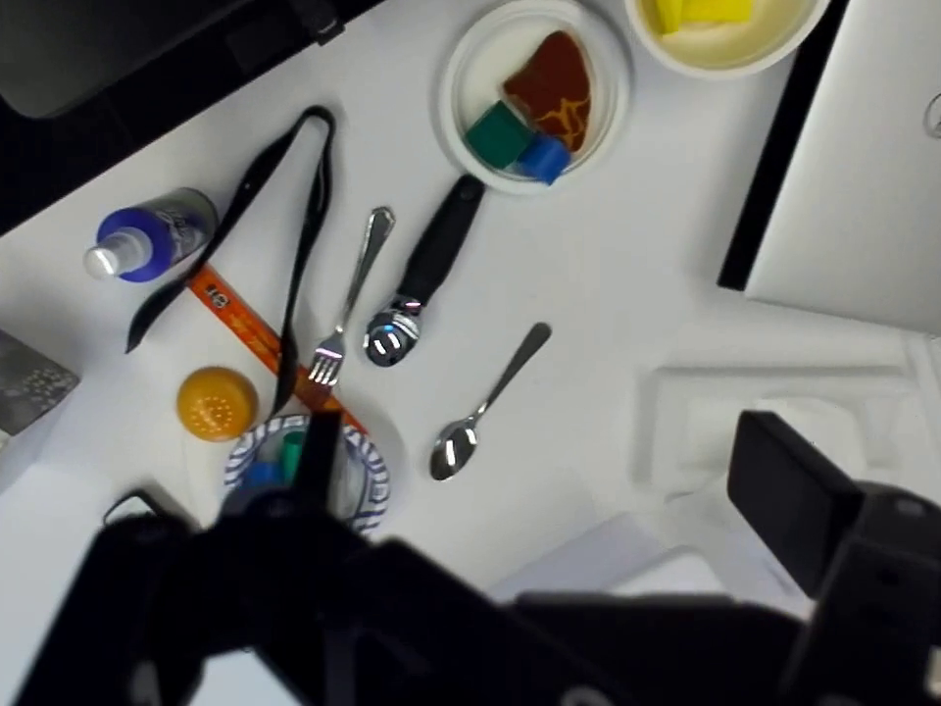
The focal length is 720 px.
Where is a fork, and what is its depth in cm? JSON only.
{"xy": [328, 356], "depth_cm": 66.2}
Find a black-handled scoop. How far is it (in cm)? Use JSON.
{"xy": [393, 331], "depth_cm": 63.3}
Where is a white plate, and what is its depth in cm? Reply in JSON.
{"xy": [498, 45], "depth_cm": 57.0}
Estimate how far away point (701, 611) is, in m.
0.10
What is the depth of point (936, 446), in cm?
69.6
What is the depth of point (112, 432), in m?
0.68
